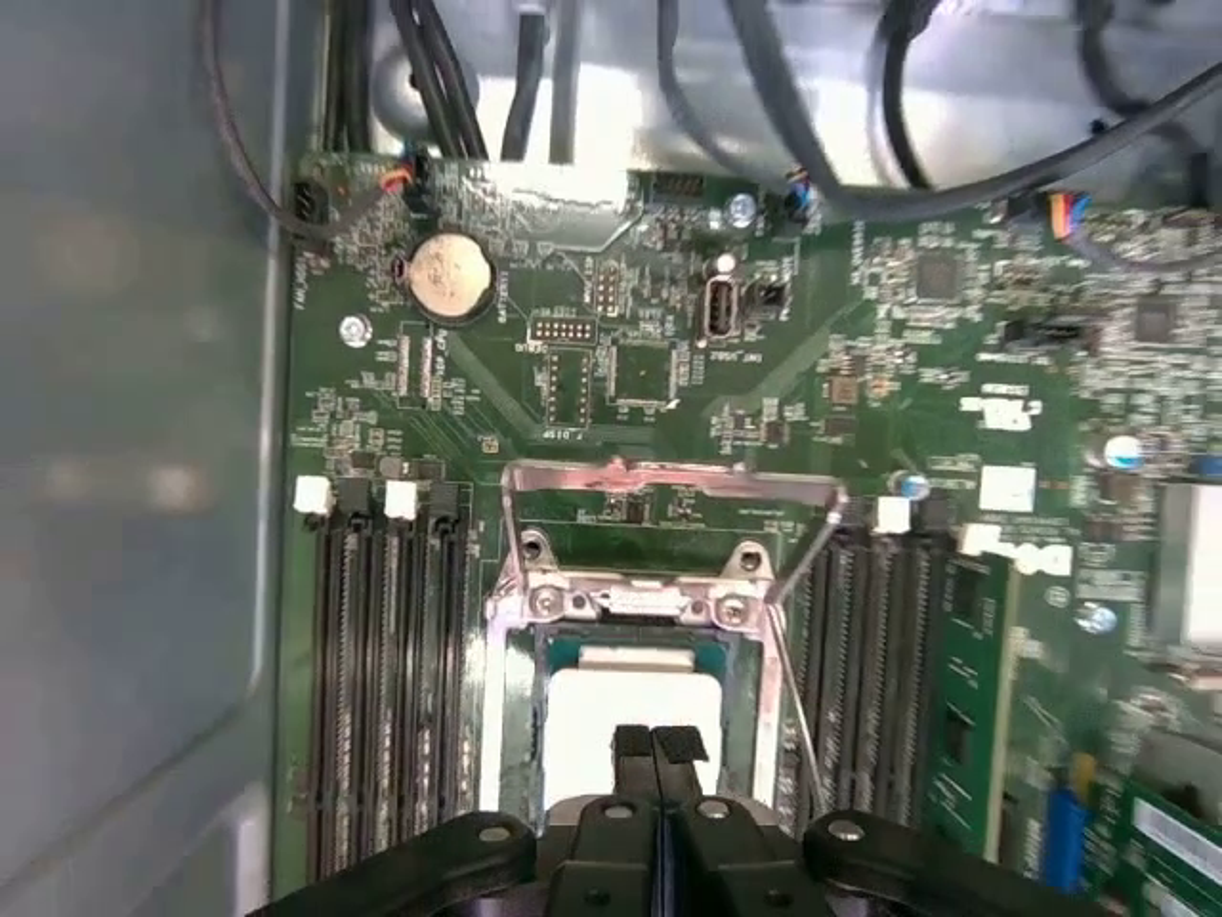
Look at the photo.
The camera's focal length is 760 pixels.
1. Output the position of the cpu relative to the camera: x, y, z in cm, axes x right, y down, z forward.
(-0.6, 6.2, 18.9)
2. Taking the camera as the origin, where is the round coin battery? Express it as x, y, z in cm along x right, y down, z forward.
(-3.9, -4.8, 18.5)
